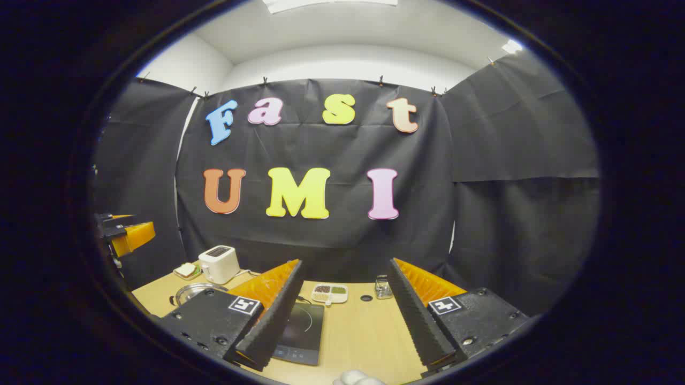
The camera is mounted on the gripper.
Between point 251,288 and point 379,105, the object deeper in the scene is point 379,105.
Seen from the camera, point 332,135 lies at a depth of 92.7 centimeters.
Along the camera's viewing axis, point 265,116 is 90.9 centimeters out.
Measured from the camera, point 353,128 is 92.4 centimeters away.
The 3D distance between point 251,288 and point 332,135 comes to 96.3 centimeters.
The actual distance between point 353,128 and point 219,178 is close to 90.4 centimeters.
Point 219,178 lies at roughly 87.9 centimeters from the camera.
